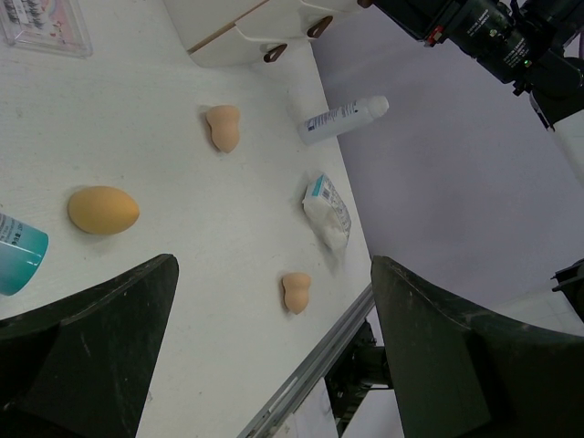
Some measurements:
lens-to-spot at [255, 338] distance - 43.4 centimeters
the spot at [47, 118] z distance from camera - 28.2 centimeters
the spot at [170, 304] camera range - 14.6 centimeters
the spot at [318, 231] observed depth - 60.9 centimeters
